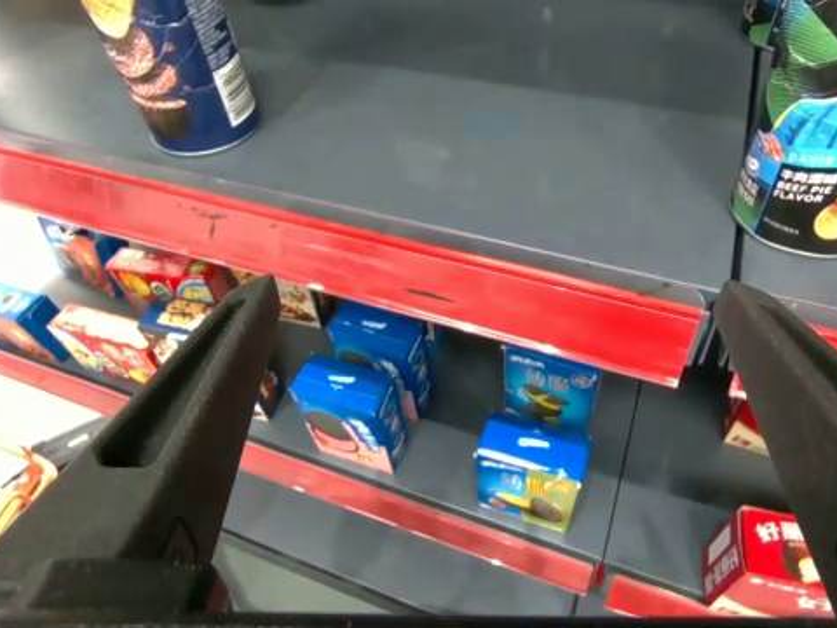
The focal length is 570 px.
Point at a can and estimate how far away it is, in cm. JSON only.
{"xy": [168, 37], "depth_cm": 28.0}
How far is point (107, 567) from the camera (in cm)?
6.0
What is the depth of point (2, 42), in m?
0.43
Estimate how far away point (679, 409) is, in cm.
63.8
